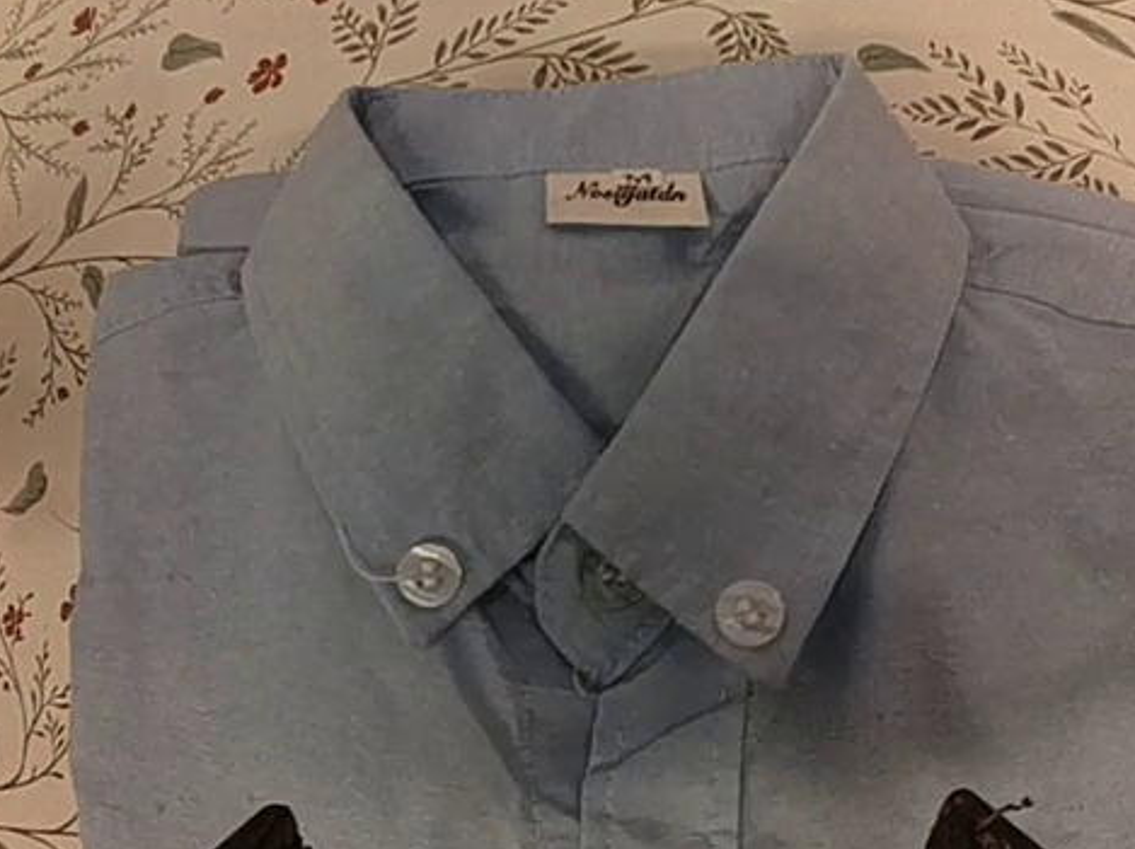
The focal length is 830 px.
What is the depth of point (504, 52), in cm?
25.1
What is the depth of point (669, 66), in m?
0.242
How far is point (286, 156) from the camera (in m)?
0.255
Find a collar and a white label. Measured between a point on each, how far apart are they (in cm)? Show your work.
Collar: pixel (603, 337), depth ~ 15.6 cm
White label: pixel (635, 197), depth ~ 16.5 cm
Offset in the image plane ~ 3.1 cm
Depth offset = 16.5 - 15.6 = 0.9 cm
Straight-line distance = sqrt(offset in the image plane**2 + depth offset**2) = sqrt(3.1**2 + 0.9**2) = 3.2 cm
